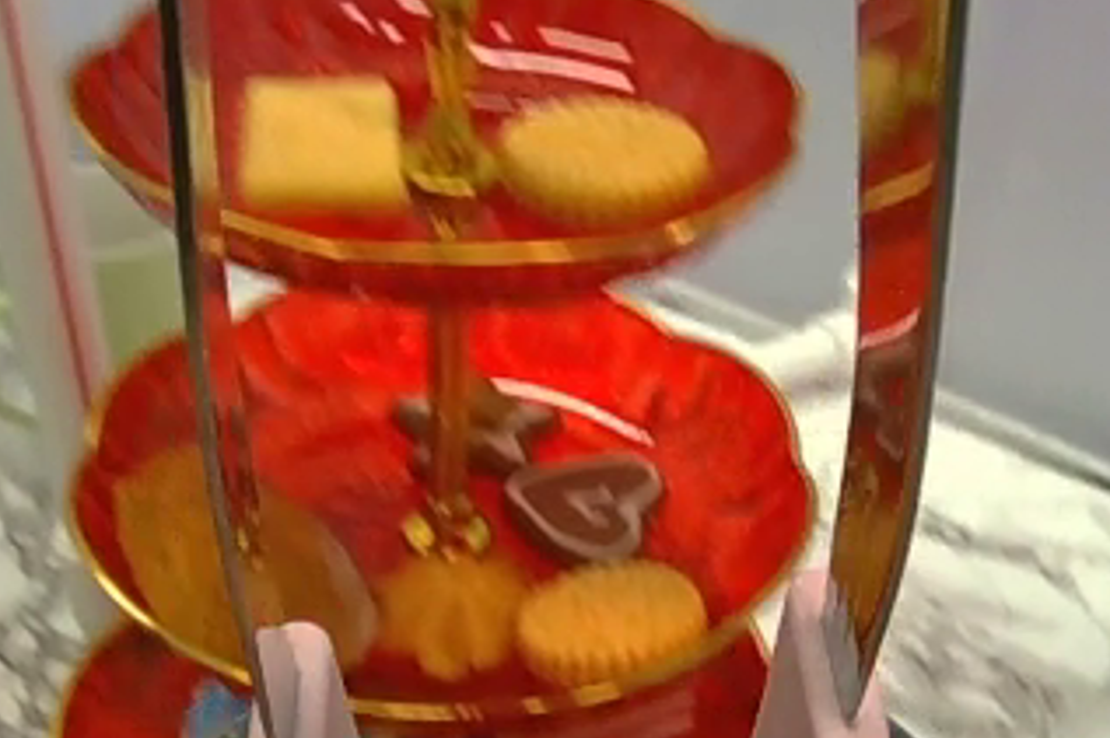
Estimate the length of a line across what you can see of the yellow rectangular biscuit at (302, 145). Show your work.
Actual size ~ 3.4 cm
Endpoints: (243, 145), (400, 145)
Size in the image = 400 - 243 = 157 px
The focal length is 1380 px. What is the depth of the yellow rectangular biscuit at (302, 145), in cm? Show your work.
Distance = focal length * actual size / size in the image = 1380 * 3.4 / 157 = 29.9 cm
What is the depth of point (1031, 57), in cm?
58.4
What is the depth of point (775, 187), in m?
0.281
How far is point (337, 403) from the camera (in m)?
0.414
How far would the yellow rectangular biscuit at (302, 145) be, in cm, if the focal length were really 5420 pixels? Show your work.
Distance = focal length * actual size / size in the image = 5420 * 3.4 / 157 = 117.4 cm
